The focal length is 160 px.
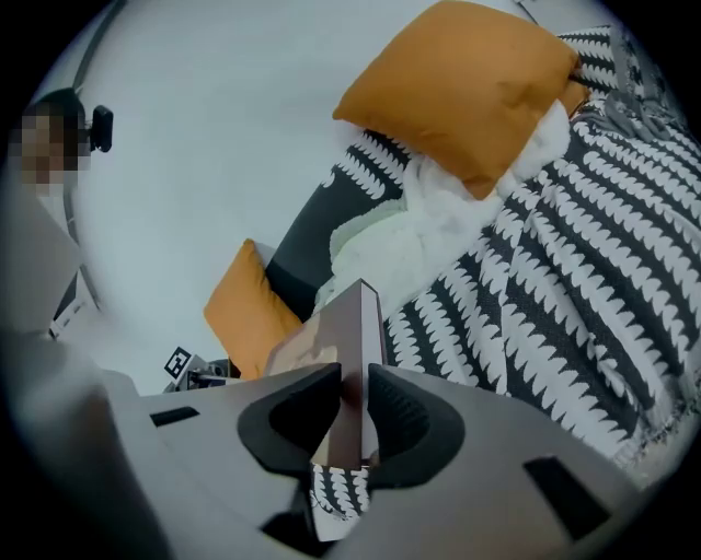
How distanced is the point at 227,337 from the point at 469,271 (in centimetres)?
73.6

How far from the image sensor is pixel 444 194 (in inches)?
10.93

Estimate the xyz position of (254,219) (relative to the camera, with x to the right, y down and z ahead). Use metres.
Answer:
(-0.355, -0.219, 0.513)

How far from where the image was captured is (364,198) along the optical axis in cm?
40.7

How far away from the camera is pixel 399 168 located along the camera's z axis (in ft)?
1.181

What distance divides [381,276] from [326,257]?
0.226 m

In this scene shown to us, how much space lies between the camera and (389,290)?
0.318 metres

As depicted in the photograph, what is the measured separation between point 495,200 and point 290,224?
1.852ft

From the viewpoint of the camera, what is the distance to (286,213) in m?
0.512

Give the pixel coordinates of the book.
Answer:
(348, 360)

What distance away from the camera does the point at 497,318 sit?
15.9 cm

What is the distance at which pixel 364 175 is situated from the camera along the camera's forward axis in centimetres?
38.4

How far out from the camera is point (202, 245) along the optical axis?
544 mm

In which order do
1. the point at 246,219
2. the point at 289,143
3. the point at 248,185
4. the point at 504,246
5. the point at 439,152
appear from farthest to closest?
the point at 246,219 → the point at 248,185 → the point at 289,143 → the point at 439,152 → the point at 504,246

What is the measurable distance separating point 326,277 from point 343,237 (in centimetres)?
15.3

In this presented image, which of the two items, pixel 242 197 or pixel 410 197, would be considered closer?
pixel 410 197

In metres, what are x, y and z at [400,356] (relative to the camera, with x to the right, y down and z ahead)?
(0.076, 0.126, 0.257)

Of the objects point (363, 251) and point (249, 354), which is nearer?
point (363, 251)
